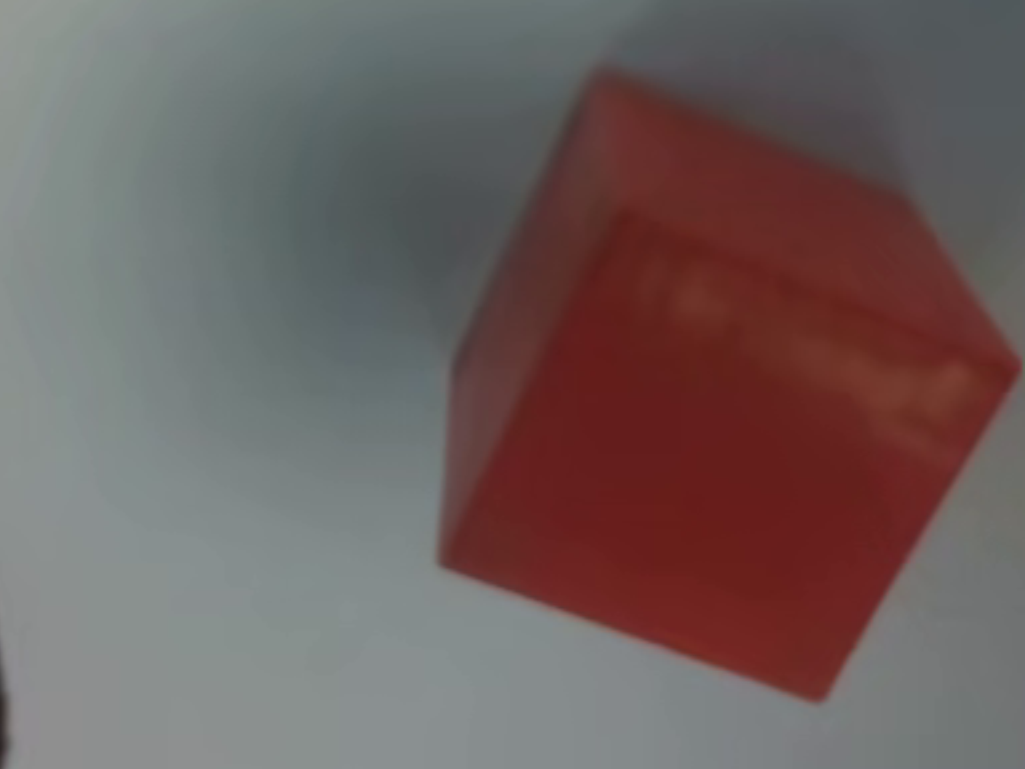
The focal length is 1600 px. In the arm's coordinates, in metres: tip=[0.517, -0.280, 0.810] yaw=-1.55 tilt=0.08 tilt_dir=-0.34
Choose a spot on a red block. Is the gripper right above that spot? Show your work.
Red block: at (724, 393)
Spot straight below the gripper: (549, 460)
Offset right in the picture ≈ 0.015 m
Offset up in the picture ≈ 0.007 m
Picture right, in the arm's axes = (cos(yaw), sin(yaw)) = (cos(-1.55), sin(-1.55)) = (0.021, -1.000)
Picture up, in the arm's axes = (-sin(yaw), cos(yaw)) = (1.000, 0.021)
Move = offset right × picture right + offset up × picture up = 0.015 × (0.021, -1.000) + 0.007 × (1.000, 0.021) = (0.007, -0.015) m
Goal = tip + move = (0.517, -0.280) + (0.007, -0.015) = (0.524, -0.295) m
Length of the move = √(0.007² + (-0.015)²) = 0.017 m
Lined up (within 0.02 m)? 0.017 < 0.02, so yes
